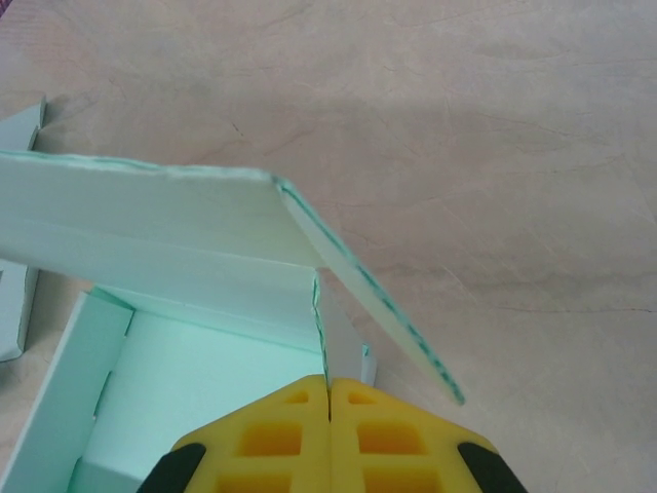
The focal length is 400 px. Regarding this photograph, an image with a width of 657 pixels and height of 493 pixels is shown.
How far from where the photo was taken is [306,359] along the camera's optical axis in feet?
0.691

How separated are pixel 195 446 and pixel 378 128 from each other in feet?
0.767

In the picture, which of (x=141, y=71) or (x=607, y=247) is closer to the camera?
(x=607, y=247)

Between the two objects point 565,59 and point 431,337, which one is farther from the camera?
point 565,59

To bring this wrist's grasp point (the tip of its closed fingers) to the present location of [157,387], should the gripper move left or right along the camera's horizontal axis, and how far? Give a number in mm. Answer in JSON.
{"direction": "left", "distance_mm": 93}

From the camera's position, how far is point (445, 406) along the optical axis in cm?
18.8

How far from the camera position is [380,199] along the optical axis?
0.793 feet

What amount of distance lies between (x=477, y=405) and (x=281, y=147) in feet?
0.665

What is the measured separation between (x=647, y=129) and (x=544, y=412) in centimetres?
15.0

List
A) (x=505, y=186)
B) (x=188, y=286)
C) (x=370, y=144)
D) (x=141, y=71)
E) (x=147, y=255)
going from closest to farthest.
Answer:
(x=147, y=255), (x=188, y=286), (x=505, y=186), (x=370, y=144), (x=141, y=71)

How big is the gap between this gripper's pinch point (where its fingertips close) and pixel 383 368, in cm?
11.8

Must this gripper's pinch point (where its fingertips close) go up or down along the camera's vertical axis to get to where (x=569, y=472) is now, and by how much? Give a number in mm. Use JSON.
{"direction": "down", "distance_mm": 56}

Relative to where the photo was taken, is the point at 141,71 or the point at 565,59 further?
the point at 141,71

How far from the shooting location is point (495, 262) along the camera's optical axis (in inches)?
8.03

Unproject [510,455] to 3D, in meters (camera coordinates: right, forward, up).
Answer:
(0.080, 0.172, -0.089)

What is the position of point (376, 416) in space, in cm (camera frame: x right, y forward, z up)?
(0.9, 7.1, -3.0)

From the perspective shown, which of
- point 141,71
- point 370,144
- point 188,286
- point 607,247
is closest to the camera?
point 188,286

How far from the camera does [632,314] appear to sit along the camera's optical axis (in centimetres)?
17.5

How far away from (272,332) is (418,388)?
0.248 feet

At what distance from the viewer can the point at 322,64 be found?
303 millimetres

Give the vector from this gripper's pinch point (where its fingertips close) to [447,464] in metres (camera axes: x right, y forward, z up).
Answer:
(0.016, -0.036, 0.004)

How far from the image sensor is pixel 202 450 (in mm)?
62

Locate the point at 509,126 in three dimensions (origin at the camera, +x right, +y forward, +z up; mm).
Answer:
(106, 229, 69)

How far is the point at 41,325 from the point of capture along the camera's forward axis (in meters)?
0.307

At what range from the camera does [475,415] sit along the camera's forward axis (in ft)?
0.597

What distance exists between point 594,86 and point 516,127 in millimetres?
45

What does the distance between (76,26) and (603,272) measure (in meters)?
0.589
